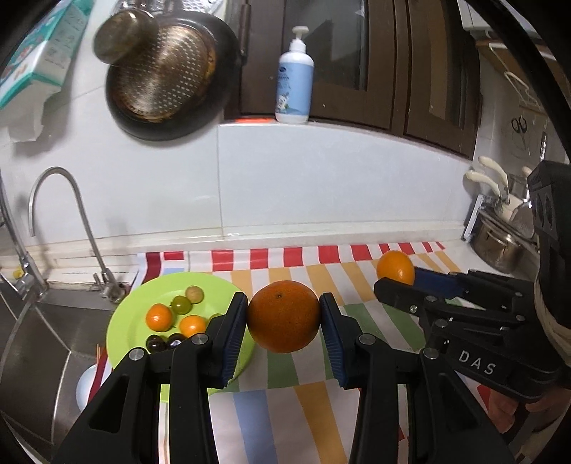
the depth at the spot at (385,173)?
Answer:
40.1cm.
What depth does the camera see the spot at (110,139) at?
Answer:
25.8cm.
Compare the depth of the spot at (206,306) and the spot at (344,146); which is closer to the camera?
Answer:
The spot at (206,306).
I'd like the distance from the camera to the spot at (141,276).
Answer:
35.5cm.
For this image, determine the depth of the spot at (393,350).
Answer:
6.7cm.
